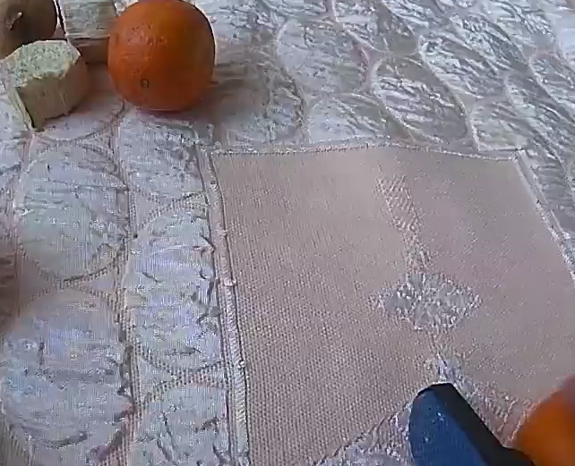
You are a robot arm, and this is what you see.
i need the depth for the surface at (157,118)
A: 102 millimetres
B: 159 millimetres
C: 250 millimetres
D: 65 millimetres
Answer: B
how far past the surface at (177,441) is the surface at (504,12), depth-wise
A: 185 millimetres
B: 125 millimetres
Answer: B
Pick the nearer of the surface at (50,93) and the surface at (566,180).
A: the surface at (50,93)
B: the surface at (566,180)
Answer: A
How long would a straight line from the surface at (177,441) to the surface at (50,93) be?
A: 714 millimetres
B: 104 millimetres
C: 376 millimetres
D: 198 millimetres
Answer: B
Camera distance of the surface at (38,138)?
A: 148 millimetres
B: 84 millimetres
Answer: A
